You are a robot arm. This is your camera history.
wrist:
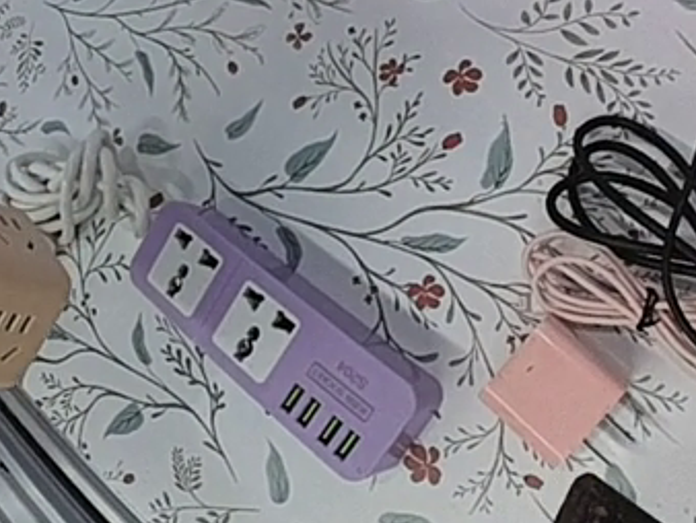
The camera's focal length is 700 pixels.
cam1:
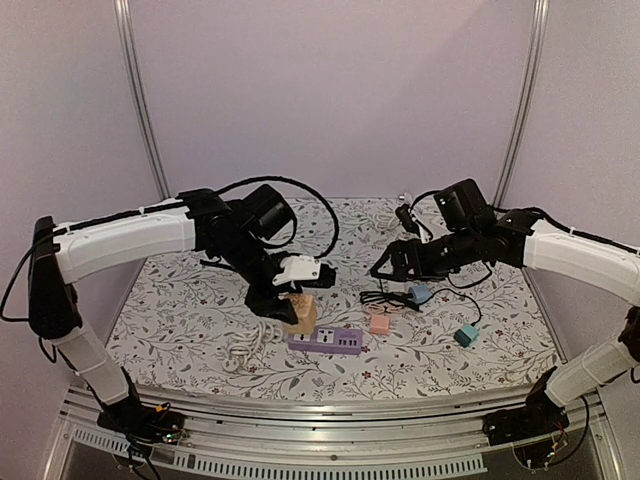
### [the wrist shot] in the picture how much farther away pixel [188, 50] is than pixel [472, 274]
8.4 centimetres

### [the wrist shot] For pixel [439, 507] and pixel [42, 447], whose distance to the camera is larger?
pixel [42, 447]

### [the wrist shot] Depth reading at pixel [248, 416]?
33.6 centimetres

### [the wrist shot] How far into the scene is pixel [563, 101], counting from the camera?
28.3 centimetres

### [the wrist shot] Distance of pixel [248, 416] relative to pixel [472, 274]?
12.9 centimetres

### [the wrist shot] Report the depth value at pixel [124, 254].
38.1 centimetres

